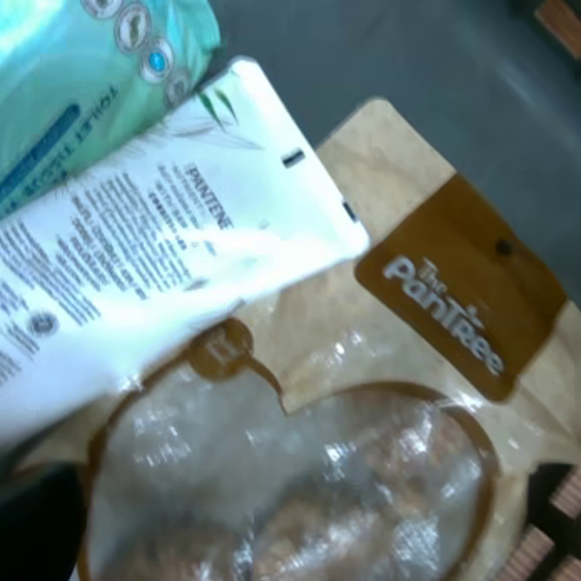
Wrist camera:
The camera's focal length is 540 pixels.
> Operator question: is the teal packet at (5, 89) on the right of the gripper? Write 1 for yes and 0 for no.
0
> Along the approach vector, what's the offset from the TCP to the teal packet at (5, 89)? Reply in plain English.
Looking down the gripper's axis, the fingertips are behind the teal packet at (5, 89) by 0.070 m.
